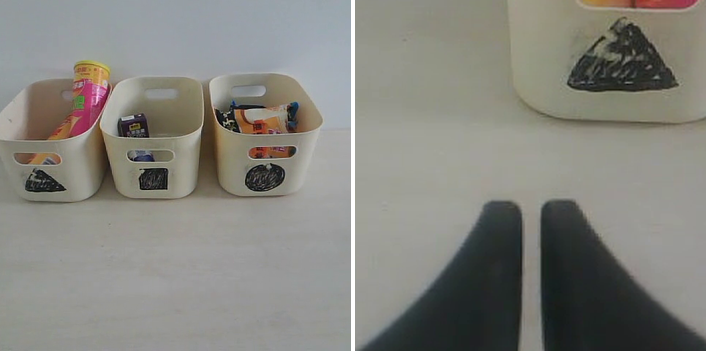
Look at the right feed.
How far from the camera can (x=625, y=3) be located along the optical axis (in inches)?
21.33

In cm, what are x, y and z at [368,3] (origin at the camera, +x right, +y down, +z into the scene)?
(-16.0, -17.0, 67.6)

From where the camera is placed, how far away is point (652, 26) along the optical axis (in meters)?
0.440

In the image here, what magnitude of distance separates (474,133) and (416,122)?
4.6 centimetres

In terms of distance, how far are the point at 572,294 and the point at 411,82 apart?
484 millimetres

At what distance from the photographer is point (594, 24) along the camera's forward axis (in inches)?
17.37

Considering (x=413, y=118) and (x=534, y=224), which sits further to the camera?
(x=413, y=118)

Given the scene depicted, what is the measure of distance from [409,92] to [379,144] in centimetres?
7.0

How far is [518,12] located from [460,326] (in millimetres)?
400

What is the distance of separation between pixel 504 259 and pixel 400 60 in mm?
509

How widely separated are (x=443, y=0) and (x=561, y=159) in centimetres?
28.6

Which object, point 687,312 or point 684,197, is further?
point 684,197

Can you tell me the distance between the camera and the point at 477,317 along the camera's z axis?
0.261 ft

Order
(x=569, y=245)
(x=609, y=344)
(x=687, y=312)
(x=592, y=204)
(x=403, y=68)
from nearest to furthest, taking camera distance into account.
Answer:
(x=609, y=344) → (x=569, y=245) → (x=687, y=312) → (x=592, y=204) → (x=403, y=68)

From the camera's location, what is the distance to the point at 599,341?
74mm

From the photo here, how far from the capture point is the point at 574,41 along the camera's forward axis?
1.481ft

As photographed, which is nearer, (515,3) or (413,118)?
(515,3)

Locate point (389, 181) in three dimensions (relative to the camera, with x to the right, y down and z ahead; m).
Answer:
(-0.090, 0.004, 0.451)

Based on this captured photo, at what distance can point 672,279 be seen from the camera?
0.384 m

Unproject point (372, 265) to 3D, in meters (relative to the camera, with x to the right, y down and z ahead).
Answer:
(-0.087, 0.049, 0.393)

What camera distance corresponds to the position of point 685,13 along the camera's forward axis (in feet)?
1.419

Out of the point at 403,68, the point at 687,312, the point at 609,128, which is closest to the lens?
the point at 687,312

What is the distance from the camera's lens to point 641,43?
0.449 m
